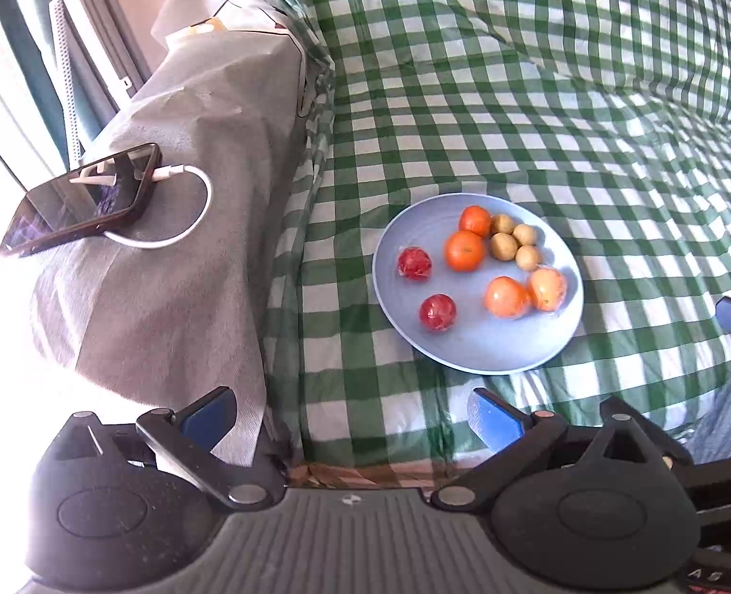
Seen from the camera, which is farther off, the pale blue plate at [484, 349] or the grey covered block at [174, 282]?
The pale blue plate.

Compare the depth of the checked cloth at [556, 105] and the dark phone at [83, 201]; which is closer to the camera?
The dark phone.

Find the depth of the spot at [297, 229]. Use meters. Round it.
0.34 m.

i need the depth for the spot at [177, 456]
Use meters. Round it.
0.07 m.

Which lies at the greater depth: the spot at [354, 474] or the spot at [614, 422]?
The spot at [354, 474].

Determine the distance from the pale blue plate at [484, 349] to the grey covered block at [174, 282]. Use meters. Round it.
0.24 m.

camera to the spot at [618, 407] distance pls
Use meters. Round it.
0.09 m.

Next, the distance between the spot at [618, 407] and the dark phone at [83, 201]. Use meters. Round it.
0.31 m.

